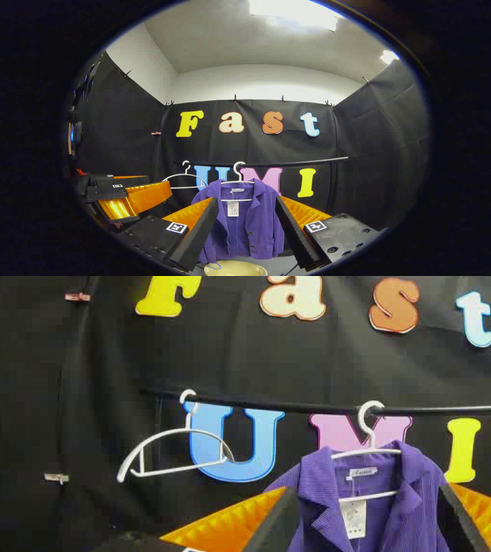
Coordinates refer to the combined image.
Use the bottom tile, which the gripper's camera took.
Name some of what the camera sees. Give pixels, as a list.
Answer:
- white hanger [368,445]

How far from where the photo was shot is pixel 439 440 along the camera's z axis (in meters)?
0.924

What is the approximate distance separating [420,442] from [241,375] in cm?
67.1

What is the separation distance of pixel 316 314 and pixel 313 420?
0.422 m

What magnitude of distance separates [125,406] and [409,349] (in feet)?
3.486

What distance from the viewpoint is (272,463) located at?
100.1 cm

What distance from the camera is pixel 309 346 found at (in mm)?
1001

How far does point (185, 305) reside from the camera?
1047 mm

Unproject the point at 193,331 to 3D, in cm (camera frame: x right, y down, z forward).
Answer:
(-19.6, -30.8, 104.0)

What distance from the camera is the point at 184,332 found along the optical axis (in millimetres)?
1044

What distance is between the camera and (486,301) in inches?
35.14

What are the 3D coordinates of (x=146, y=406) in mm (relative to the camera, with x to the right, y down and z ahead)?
(-355, -12, 1051)

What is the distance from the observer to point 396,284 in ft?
3.184

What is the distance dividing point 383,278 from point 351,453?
2.985ft

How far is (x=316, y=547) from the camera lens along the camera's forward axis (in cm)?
45.6
